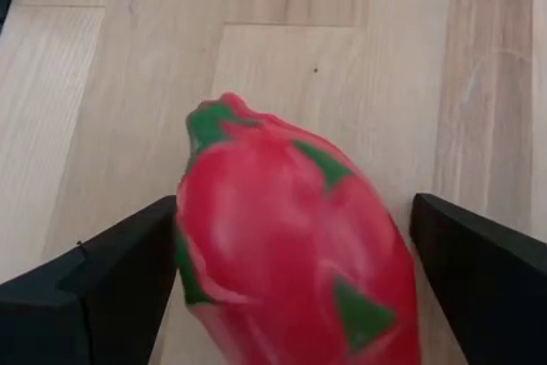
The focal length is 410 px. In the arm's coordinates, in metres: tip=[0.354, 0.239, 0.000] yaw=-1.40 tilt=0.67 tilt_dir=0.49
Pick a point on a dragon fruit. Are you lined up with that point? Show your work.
Dragon fruit: pixel (286, 253)
Spot straight below the gripper: (296, 211)
Offset right in the image ≈ 0.003 m
Offset up in the image ≈ -0.011 m
Image right, in the arm's axes = (cos(yaw), sin(yaw)) = (cos(-1.40), sin(-1.40)) = (0.170, -0.985)
Image up, in the arm's axes = (-sin(yaw), cos(yaw)) = (0.985, 0.170)
Move = offset right × image right + offset up × image up = 0.003 × (0.170, -0.985) + (-0.011) × (0.985, 0.170) = (-0.010, -0.005) m
New position = tip + move = (0.354, 0.239) + (-0.010, -0.005) = (0.344, 0.234) m
Distance to move = √((-0.010)² + (-0.005)²) = 0.011 m
Lined up (within 0.02 m)? 0.011 < 0.02, so yes
